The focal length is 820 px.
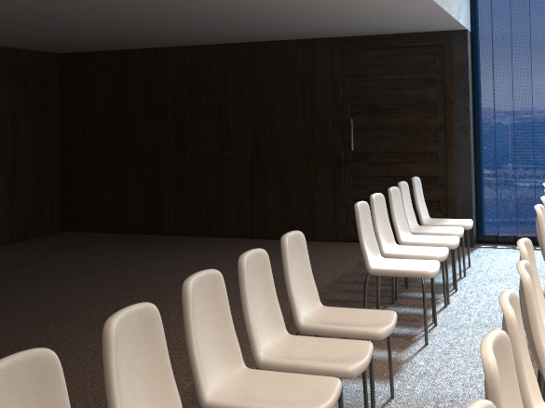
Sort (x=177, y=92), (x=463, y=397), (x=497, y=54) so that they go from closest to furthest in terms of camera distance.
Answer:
1. (x=463, y=397)
2. (x=497, y=54)
3. (x=177, y=92)

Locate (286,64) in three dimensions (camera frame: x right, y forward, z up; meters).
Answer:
(0.17, 9.93, 1.71)

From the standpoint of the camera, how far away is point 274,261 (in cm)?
874

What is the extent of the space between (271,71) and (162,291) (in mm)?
3741

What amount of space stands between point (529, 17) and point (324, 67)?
238cm

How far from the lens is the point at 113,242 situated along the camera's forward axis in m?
10.2

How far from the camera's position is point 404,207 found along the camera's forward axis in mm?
7412

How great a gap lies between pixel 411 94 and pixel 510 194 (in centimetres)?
157

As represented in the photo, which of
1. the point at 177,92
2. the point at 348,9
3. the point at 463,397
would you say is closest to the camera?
the point at 463,397

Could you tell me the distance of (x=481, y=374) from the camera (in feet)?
16.2

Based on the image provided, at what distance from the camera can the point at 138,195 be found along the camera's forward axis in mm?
10799

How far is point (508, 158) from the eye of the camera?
9.45m

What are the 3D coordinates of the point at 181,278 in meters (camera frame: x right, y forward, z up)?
(-0.87, 7.88, -0.70)

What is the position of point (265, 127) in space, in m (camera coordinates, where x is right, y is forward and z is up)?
(-0.09, 10.11, 0.95)

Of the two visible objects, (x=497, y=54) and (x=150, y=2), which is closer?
(x=150, y=2)

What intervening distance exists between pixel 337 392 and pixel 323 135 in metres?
6.82

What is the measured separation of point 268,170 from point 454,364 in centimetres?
531

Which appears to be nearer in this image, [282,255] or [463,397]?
[282,255]

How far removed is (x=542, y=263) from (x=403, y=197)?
181cm

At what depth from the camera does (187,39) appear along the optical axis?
953cm

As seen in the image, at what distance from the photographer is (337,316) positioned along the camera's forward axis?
4429 millimetres

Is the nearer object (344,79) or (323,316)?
(323,316)

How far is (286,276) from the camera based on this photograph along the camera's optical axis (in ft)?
13.8
